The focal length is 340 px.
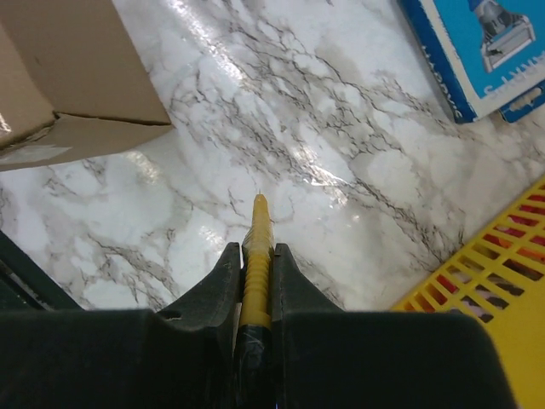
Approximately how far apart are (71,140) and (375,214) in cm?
27.3

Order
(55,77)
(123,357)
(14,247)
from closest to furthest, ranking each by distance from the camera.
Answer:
(123,357) → (55,77) → (14,247)

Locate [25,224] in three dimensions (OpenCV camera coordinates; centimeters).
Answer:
(-24.2, 1.8, 32.1)

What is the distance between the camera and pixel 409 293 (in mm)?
363

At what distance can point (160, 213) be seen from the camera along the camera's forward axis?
0.327m

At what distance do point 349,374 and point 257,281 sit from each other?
0.266ft

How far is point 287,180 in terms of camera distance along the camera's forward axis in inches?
12.94

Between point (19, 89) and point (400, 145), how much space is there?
30.0 cm

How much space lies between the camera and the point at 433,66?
29.6cm

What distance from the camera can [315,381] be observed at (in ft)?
0.122

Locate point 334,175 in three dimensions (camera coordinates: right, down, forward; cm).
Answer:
(5.9, -3.0, 33.1)

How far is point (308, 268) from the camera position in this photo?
349mm

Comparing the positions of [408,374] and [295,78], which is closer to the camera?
[408,374]

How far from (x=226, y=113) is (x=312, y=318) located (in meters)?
0.294

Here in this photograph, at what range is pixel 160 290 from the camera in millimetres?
344

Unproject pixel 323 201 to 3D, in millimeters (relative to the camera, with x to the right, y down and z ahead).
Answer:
(48, -5, 336)

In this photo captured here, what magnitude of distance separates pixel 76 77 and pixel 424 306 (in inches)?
13.24

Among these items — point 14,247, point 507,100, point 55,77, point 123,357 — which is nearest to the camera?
point 123,357

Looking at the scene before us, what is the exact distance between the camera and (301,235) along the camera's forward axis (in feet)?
1.120

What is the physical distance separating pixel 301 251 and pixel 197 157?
0.140 metres

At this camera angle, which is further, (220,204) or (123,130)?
(220,204)

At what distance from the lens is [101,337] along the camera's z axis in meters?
0.038
